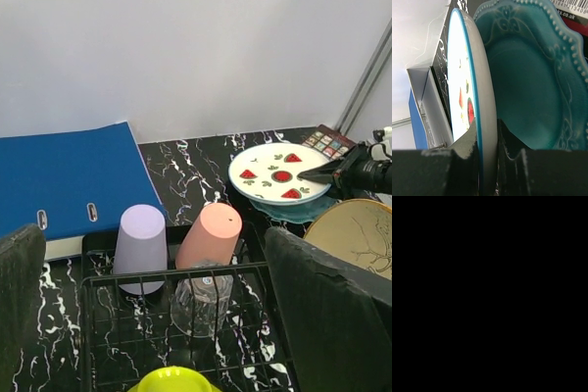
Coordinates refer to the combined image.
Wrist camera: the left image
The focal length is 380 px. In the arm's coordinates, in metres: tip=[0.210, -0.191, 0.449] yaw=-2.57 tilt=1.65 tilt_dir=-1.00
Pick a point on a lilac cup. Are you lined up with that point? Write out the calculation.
Lilac cup: pixel (140, 248)
Going straight down, the gripper lands at: (134, 384)
Error right in the image ≈ 0.005 m
Error up in the image ≈ 0.212 m
Image right, in the arm's axes = (cos(yaw), sin(yaw)) = (cos(-2.57), sin(-2.57)) = (-0.841, -0.541)
Image up, in the arm's axes = (-sin(yaw), cos(yaw)) = (0.541, -0.841)
Move = error right × image right + error up × image up = 0.005 × (-0.841, -0.541) + 0.212 × (0.541, -0.841) = (0.110, -0.181) m
Target = tip + move = (0.210, -0.191) + (0.110, -0.181) = (0.320, -0.372) m
Distance to move = √(0.110² + (-0.181)²) = 0.212 m
Lined up (within 0.02 m)? 0.212 ≥ 0.02, so no
